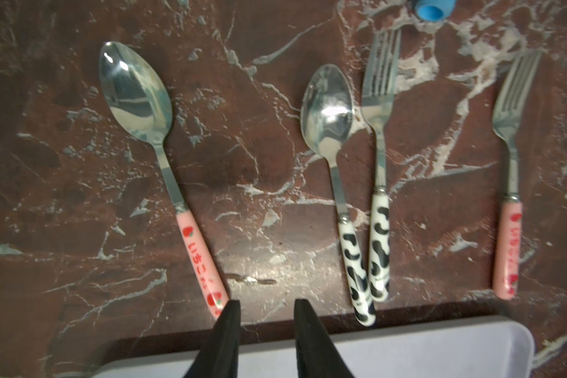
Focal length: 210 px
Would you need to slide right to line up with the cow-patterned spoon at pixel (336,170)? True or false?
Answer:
True
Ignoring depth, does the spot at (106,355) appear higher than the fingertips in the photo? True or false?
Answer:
False
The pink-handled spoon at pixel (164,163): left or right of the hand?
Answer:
left
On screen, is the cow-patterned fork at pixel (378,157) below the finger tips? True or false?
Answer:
False
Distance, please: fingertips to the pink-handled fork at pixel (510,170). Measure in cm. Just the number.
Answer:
21.0
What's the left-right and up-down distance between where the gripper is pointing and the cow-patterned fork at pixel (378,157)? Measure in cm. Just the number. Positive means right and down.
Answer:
8.1, -3.8
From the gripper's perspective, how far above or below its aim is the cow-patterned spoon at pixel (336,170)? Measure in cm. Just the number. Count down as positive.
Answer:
-2.9
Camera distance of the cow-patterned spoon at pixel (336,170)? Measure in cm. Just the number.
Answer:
15.4
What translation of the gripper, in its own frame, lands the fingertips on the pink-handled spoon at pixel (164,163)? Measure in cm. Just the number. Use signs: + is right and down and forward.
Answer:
-6.8, -3.8, 7.0
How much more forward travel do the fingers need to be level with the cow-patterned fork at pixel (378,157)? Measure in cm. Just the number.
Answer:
8.3
